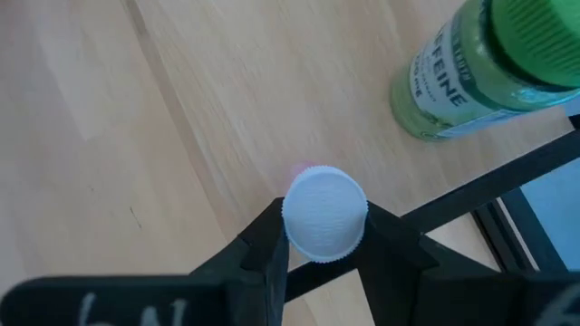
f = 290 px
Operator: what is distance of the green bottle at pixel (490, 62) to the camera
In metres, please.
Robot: 0.086
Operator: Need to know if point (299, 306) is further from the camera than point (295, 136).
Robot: yep
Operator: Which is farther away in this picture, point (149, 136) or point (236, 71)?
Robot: point (149, 136)
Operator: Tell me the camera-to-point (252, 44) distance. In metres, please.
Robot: 0.161
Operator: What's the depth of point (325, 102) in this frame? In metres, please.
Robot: 0.157
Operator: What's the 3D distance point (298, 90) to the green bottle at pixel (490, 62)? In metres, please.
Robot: 0.091
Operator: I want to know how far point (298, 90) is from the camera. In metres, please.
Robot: 0.158
